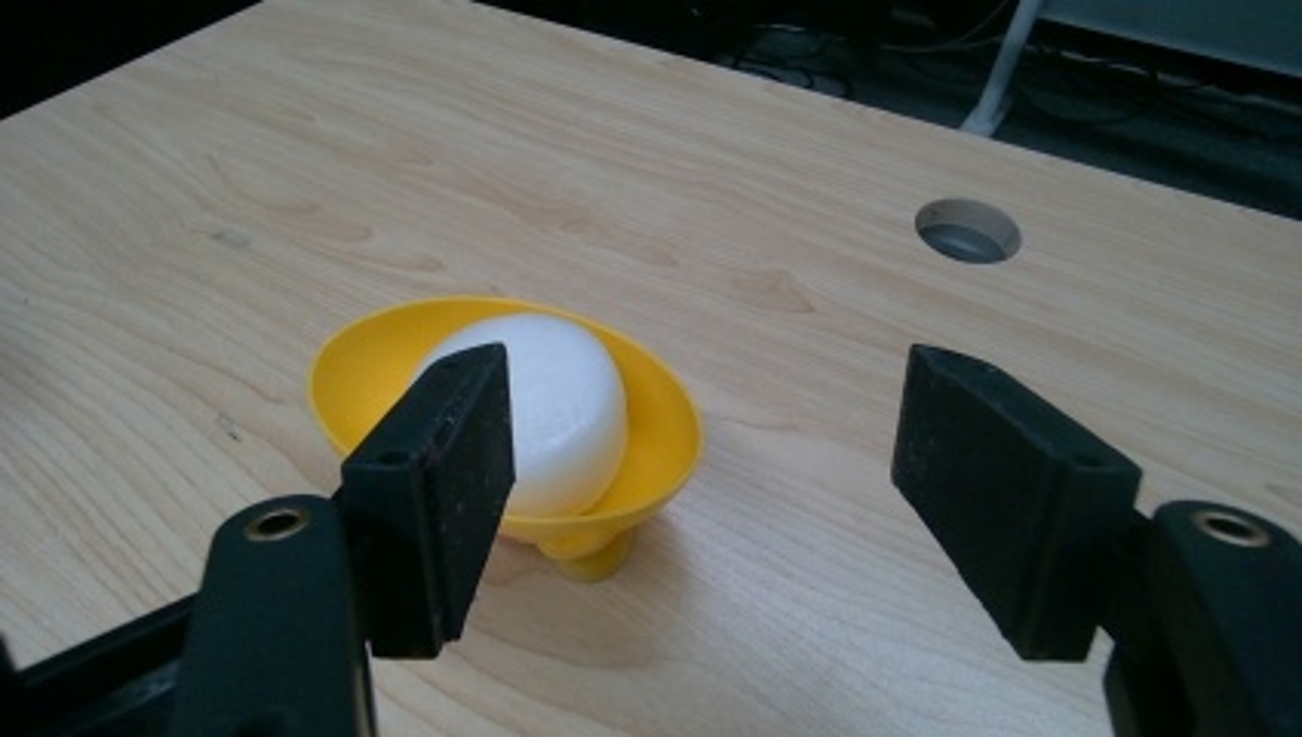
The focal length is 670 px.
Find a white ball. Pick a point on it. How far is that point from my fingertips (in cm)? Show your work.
Where the fingertips would meet: at (702, 407), depth: about 11.2 cm
White ball: at (566, 385), depth: about 19.0 cm
Ahead = object depth - fingertip depth = 19.0 - 11.2 = 7.8 cm
Right of the fingertips: about -3.2 cm
Down from the fingertips: about -0.2 cm
Straight-line distance = sqrt(ahead^2 + right^2 + down^2) = sqrt(7.8^2 + (-3.2)^2 + (-0.2)^2) = 8.4 cm
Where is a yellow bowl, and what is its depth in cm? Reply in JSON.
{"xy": [366, 360], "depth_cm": 22.2}
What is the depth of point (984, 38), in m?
1.633
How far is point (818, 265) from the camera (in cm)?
31.4
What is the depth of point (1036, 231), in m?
0.326
